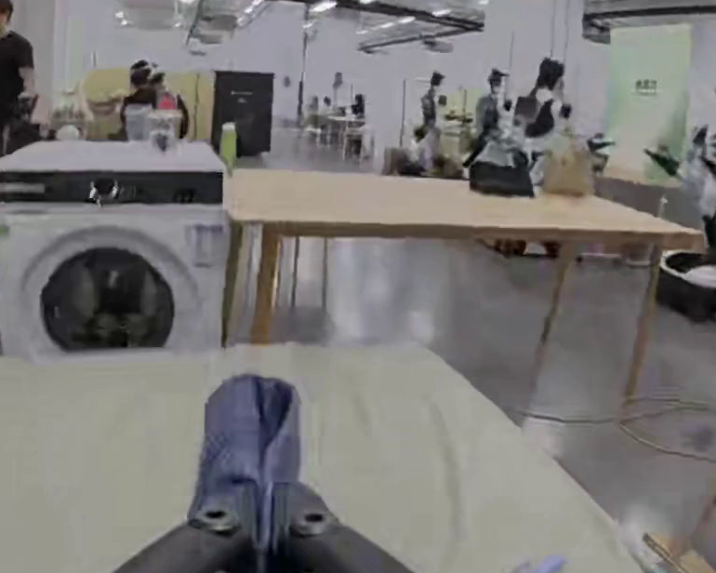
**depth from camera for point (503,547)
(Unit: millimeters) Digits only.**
551

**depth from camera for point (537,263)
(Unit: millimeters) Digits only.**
3989

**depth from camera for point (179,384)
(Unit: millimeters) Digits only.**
787

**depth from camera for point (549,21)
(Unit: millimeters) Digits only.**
5653

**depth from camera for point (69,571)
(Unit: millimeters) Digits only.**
417

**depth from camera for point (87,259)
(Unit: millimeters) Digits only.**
1168

